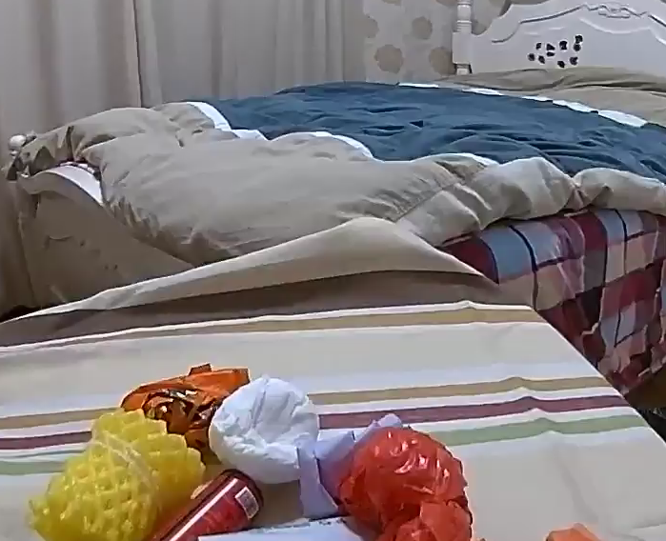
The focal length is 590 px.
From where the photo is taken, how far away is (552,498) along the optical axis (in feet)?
0.763

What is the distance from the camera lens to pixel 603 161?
762 mm

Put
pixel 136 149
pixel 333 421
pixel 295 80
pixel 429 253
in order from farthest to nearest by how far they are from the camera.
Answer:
1. pixel 295 80
2. pixel 136 149
3. pixel 429 253
4. pixel 333 421

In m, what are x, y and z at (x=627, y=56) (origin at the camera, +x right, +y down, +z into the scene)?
(1.110, -0.900, 1.983)

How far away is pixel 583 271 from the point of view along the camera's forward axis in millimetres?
743

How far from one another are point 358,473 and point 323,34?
246.4 cm

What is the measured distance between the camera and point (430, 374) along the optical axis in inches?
13.06

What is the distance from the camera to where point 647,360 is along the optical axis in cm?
99.3

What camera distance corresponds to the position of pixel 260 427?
239 millimetres

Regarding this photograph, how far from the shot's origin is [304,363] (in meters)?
0.346

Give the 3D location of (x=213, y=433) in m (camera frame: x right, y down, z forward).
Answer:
(-0.050, 0.067, 0.233)

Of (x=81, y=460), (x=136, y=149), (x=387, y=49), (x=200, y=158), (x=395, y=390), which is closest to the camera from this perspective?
(x=81, y=460)

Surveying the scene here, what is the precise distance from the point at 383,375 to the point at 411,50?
2.672 meters

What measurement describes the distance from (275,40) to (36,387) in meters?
2.194

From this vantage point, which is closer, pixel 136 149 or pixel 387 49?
pixel 136 149

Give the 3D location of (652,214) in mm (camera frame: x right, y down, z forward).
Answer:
(520, -118, 868)

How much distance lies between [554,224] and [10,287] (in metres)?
1.763

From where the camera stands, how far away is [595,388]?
1.039ft

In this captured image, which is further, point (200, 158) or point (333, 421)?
point (200, 158)

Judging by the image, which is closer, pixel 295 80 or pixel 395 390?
pixel 395 390

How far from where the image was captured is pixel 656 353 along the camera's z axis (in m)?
1.030

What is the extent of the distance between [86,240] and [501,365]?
97.9 centimetres

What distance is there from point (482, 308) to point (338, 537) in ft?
0.833
